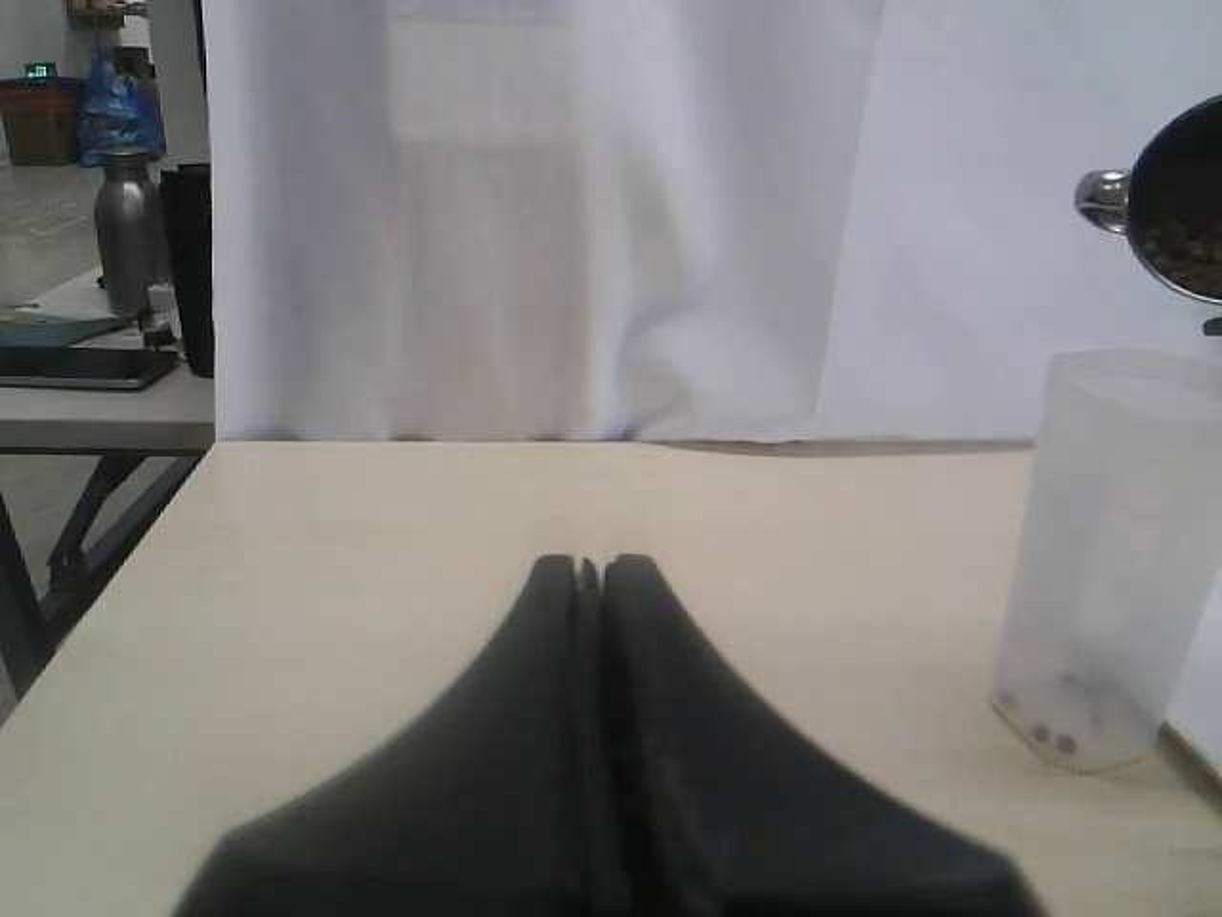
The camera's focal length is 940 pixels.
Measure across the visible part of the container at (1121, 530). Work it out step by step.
True size: about 17.3 cm
Edge pixels: (1079, 771), (1155, 353)
Size in pixels = sqrt((1155 - 1079)^2 + (771 - 353)^2) = 425 px
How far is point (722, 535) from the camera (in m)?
0.562
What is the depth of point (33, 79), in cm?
313.6
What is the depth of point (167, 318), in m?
0.825
